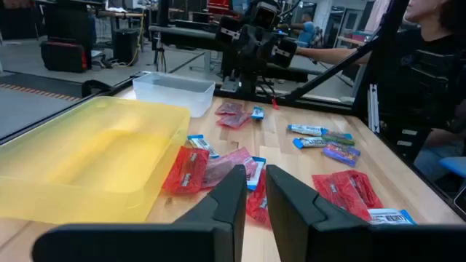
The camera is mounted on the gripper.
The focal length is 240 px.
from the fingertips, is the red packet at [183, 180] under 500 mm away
Yep.

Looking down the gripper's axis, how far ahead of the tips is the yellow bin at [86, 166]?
228 mm.

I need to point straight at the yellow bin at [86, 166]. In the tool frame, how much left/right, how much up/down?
Left by 243 mm, down by 118 mm.

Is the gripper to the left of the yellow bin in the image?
Nope.

